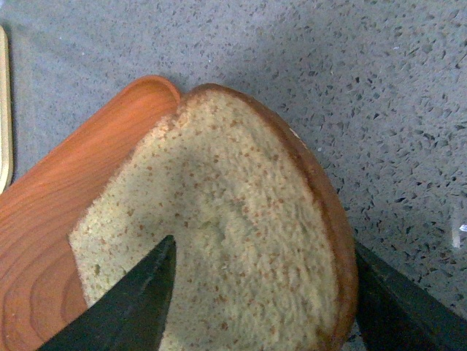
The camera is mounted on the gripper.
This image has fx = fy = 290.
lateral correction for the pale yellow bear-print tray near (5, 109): left
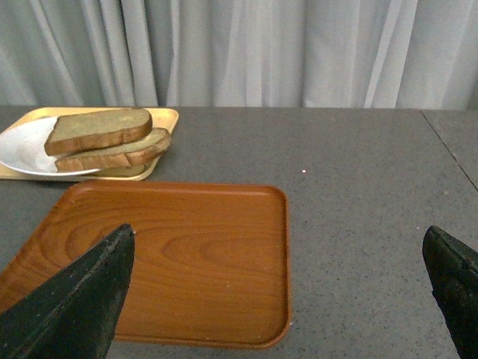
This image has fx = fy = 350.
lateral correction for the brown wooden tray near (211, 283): left
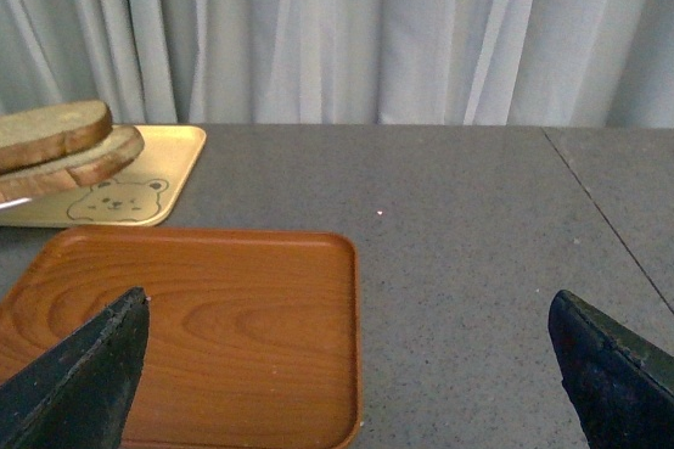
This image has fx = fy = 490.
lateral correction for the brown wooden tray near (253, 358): left
